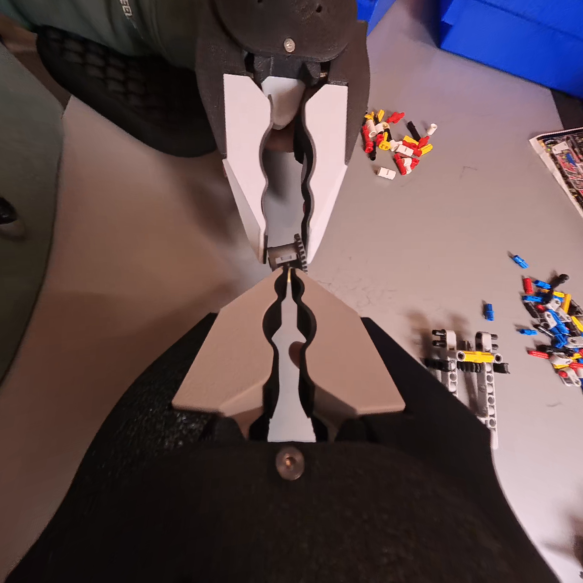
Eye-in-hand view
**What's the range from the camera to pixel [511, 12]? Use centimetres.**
28.2

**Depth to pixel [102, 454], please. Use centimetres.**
5.4

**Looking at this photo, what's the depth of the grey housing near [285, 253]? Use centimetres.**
15.6

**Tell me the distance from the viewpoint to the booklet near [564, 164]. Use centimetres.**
30.2

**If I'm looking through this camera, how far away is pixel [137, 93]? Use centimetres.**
20.4

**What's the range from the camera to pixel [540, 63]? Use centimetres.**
31.9

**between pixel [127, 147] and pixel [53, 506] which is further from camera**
pixel [127, 147]

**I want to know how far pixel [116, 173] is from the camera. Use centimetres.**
20.2

